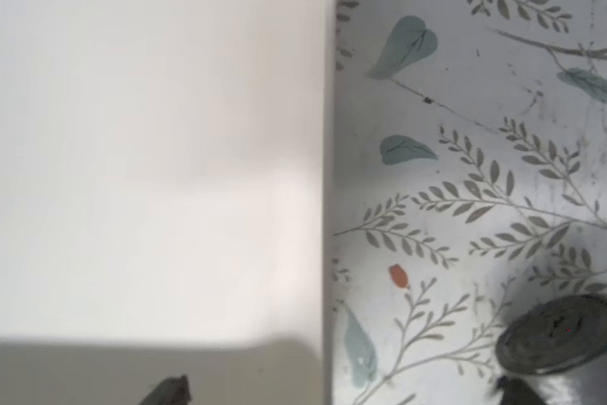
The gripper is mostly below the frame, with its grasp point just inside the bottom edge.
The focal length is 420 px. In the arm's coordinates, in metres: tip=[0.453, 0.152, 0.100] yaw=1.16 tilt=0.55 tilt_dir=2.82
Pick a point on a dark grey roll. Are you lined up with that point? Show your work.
Dark grey roll: pixel (591, 365)
Going straight down, the gripper lands at: (360, 312)
Error right in the picture: about 0.073 m
Error up in the picture: about -0.004 m
Picture right, in the arm's axes = (cos(yaw), sin(yaw)) = (cos(1.16), sin(1.16)) = (0.399, 0.917)
Picture up, in the arm's axes = (-sin(yaw), cos(yaw)) = (-0.917, 0.399)
Move = error right * picture right + error up * picture up = 0.073 * (0.399, 0.917) + (-0.004) * (-0.917, 0.399) = (0.033, 0.065) m
New position = tip + move = (0.453, 0.152) + (0.033, 0.065) = (0.486, 0.217) m
Length of the move = sqrt(0.033^2 + 0.065^2) = 0.073 m
Lined up (within 0.02 m)? 0.073 >= 0.02, so no
